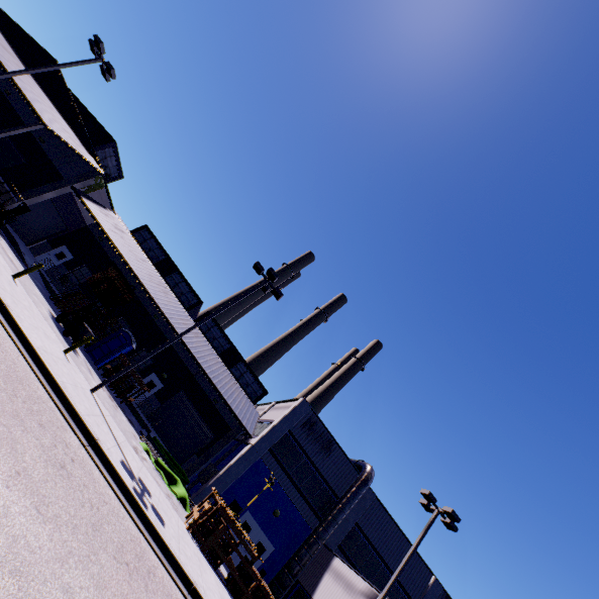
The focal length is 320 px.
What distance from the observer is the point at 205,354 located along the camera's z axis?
90.3 ft

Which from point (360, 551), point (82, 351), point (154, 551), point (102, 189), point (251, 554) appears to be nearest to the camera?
point (154, 551)

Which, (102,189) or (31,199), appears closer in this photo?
(31,199)

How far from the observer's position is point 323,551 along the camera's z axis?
70.6 feet

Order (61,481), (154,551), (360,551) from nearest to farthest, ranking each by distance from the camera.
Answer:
(61,481), (154,551), (360,551)

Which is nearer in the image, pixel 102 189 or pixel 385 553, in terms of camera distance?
pixel 385 553

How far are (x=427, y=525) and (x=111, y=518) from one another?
15.9 metres

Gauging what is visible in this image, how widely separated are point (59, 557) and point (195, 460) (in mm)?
25329

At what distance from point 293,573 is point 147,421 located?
15723 millimetres

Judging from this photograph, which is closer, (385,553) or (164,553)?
(164,553)

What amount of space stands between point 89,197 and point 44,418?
83.7 feet

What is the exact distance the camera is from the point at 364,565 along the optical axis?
74.8 ft

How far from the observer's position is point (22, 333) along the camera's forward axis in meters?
9.77

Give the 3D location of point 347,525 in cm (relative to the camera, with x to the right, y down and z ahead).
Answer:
(339, 1594, 2292)

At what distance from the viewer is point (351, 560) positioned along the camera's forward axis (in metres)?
22.5

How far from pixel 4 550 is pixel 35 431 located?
142 inches

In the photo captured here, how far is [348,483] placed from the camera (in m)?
24.1

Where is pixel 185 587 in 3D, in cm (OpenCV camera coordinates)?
(-324, 813, 919)

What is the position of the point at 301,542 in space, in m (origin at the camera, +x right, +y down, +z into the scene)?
(0.11, 16.29, 21.77)

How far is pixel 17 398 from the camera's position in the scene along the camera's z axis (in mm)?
7075

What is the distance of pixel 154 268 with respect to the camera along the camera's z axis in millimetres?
31281

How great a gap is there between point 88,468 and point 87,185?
25.4m

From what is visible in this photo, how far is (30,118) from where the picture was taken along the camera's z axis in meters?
25.9
